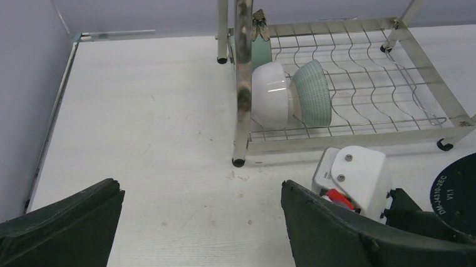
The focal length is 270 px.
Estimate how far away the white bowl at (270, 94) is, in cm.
41.1
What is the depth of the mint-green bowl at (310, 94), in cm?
42.4
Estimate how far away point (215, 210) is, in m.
0.442
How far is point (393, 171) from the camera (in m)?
0.468
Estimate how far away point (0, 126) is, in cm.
44.8
